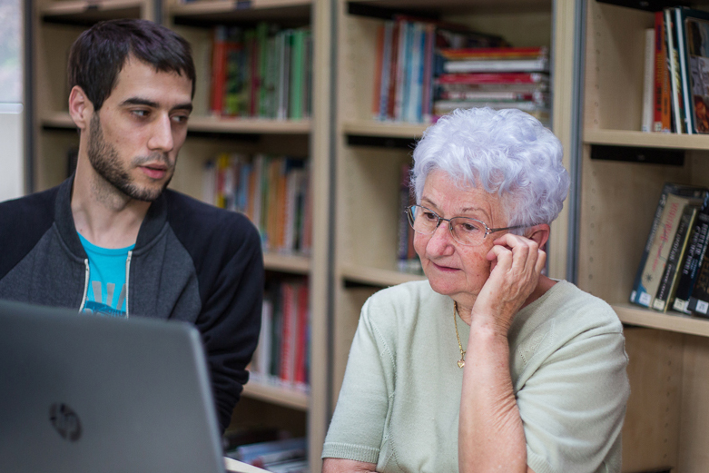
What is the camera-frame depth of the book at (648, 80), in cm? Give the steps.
Opposite edges: (651, 28), (646, 132)
Real size parallel to the image plane ~ 22.6 cm
Apparent size = sqrt((651 - 646)**2 + (132 - 28)**2) = 104 px
Focal length ~ 940 px
Depth = focal length * real size / apparent size = 940 * 22.6 / 104 = 204.3 cm
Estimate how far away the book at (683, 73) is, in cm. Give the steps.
Opposite edges: (677, 7), (689, 133)
Real size parallel to the image plane ~ 26.2 cm
Apparent size = sqrt((689 - 677)**2 + (133 - 7)**2) = 127 px
Depth = focal length * real size / apparent size = 940 * 26.2 / 127 = 193.9 cm
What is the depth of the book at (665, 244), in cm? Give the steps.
Opposite edges: (685, 185), (647, 307)
Real size parallel to the image plane ~ 28.1 cm
Apparent size = sqrt((685 - 647)**2 + (307 - 185)**2) = 128 px
Depth = focal length * real size / apparent size = 940 * 28.1 / 128 = 206.4 cm
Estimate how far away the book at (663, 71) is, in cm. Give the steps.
Opposite edges: (663, 12), (661, 131)
Real size parallel to the image plane ~ 25.4 cm
Apparent size = sqrt((663 - 661)**2 + (131 - 12)**2) = 119 px
Depth = focal length * real size / apparent size = 940 * 25.4 / 119 = 200.6 cm
